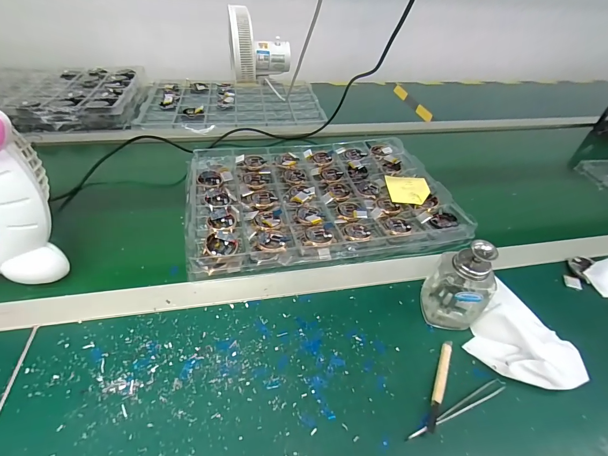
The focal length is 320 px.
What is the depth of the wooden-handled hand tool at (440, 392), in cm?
35.1
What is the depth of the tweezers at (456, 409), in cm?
33.3
